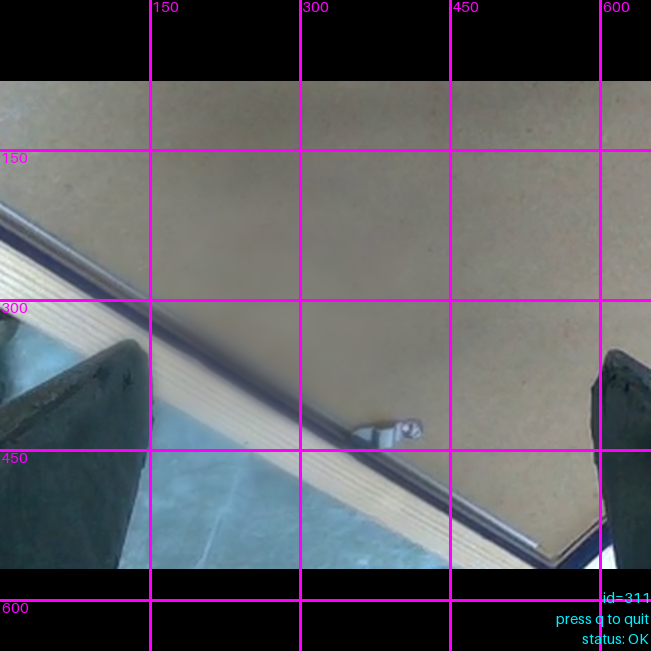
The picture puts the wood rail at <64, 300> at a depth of 21.6 cm.
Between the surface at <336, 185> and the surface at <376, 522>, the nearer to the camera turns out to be the surface at <336, 185>.
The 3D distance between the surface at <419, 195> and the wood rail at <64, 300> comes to 9.4 cm.
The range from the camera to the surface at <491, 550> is 29.5 cm.
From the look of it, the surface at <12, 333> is 23.4 cm from the camera.
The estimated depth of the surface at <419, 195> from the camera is 22.8 cm.
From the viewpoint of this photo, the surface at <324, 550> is 30.4 cm away.
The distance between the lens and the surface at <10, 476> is 10.1 cm.
